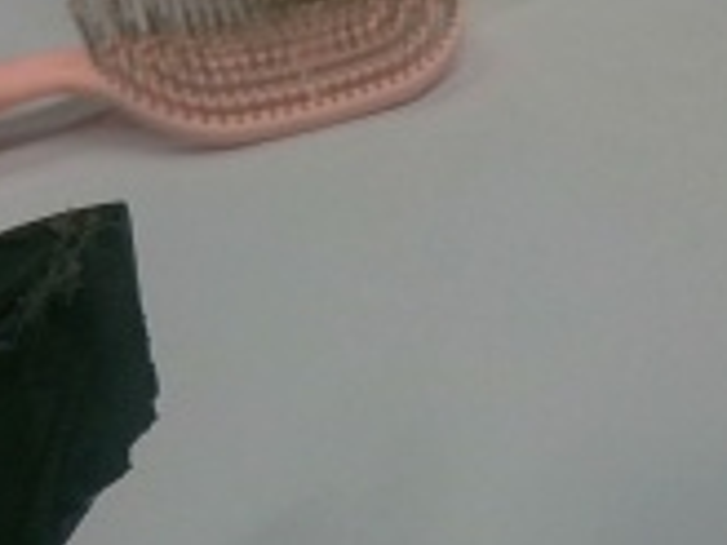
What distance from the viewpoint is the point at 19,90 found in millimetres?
294

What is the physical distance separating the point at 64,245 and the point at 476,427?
0.14m

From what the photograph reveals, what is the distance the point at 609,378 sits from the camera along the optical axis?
0.690 feet

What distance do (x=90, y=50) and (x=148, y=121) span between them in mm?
30

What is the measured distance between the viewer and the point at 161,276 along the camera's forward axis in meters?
0.25

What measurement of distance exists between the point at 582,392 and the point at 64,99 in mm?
202

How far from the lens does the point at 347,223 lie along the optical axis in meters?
0.26

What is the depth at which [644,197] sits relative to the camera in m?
0.26

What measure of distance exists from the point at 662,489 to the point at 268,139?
0.16 meters

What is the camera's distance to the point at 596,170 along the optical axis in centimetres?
26.9

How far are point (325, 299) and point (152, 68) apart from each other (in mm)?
103

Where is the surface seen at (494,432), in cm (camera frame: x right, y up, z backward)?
(2.8, -3.4, -20.4)

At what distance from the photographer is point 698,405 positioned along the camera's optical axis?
0.662 ft

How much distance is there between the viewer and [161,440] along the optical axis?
0.21 metres

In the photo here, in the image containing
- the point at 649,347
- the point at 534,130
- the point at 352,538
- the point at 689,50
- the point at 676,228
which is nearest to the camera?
the point at 352,538

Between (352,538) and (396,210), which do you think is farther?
(396,210)

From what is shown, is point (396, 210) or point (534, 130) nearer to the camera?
point (396, 210)

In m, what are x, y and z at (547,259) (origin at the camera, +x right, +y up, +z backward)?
(0.047, 0.003, -0.243)

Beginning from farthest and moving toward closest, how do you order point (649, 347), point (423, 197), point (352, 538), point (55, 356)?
point (423, 197), point (649, 347), point (352, 538), point (55, 356)

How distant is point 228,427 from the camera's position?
0.21 metres

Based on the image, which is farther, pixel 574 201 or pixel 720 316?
pixel 574 201

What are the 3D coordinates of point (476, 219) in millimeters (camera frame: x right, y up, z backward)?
(31, 14, -258)

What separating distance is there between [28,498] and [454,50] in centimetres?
26.9
